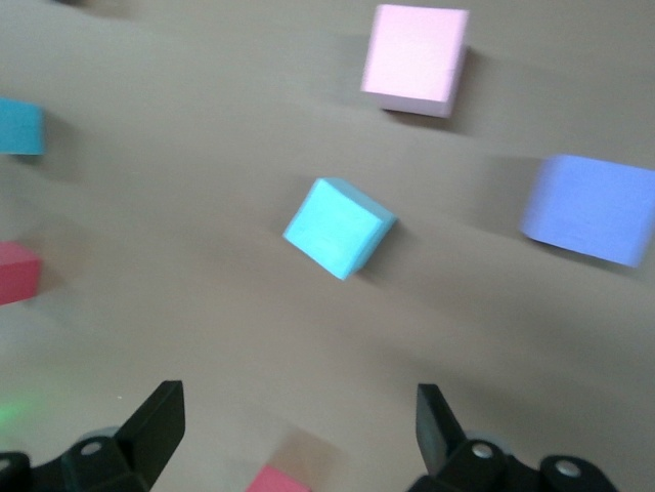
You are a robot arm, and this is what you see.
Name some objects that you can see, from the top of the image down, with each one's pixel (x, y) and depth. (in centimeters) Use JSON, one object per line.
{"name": "pink cube", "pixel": [416, 57], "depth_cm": 28.0}
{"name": "blue cube", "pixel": [20, 123], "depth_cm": 48.7}
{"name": "blue cube", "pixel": [605, 210], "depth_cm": 25.5}
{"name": "blue cube", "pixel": [337, 224], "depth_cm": 31.7}
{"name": "pink cube", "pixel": [19, 267], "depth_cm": 51.1}

